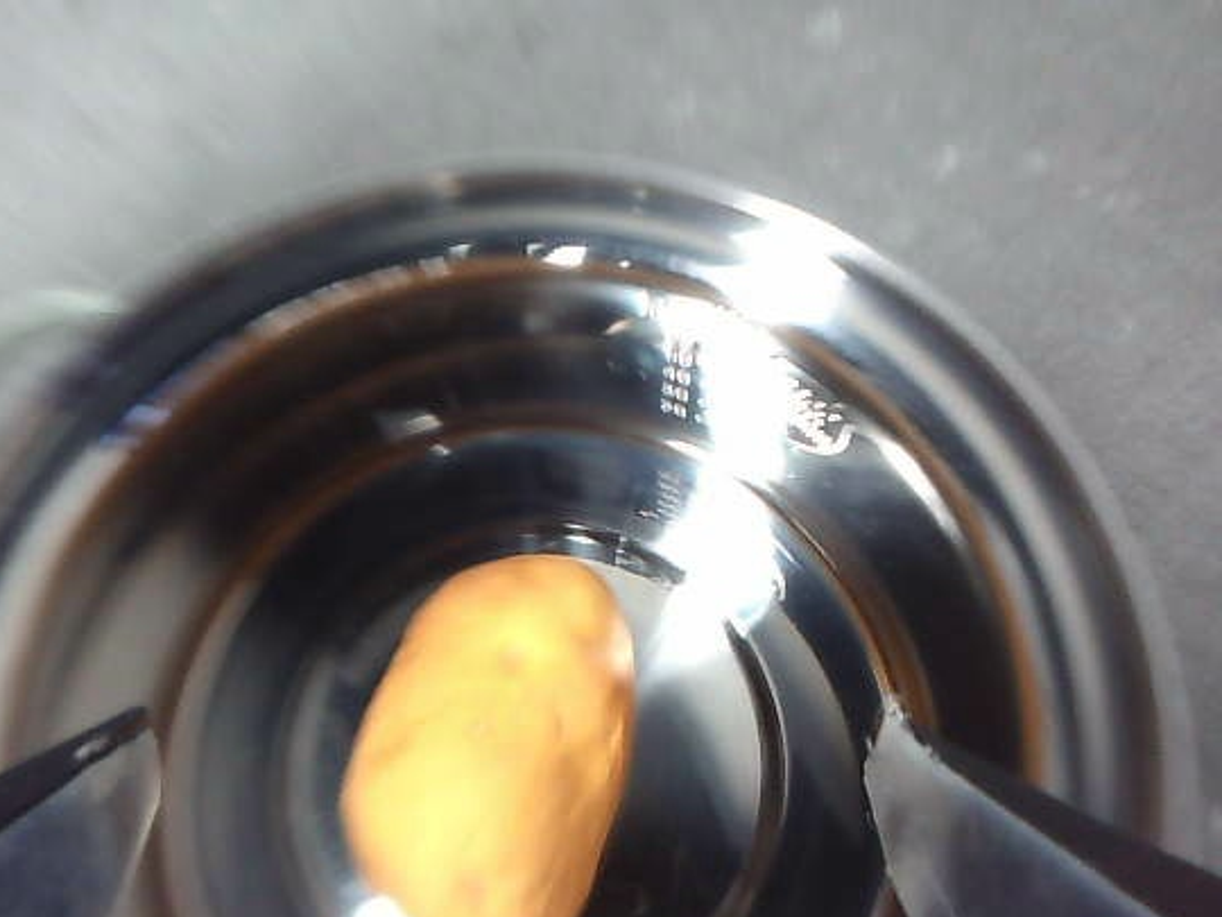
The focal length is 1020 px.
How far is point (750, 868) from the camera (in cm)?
26.5
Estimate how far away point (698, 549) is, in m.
0.285
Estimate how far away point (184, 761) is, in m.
0.254
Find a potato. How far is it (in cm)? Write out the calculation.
Position in the image: (489, 759)
Edge pixels: (362, 722), (616, 804)
Span in the image = sqrt((616 - 362)^2 + (804 - 722)^2) = 267 px
Real span ≈ 5.7 cm
Distance from the camera = focal length * real span / span in the image = 1020 * 5.7 / 267 = 21.8 cm
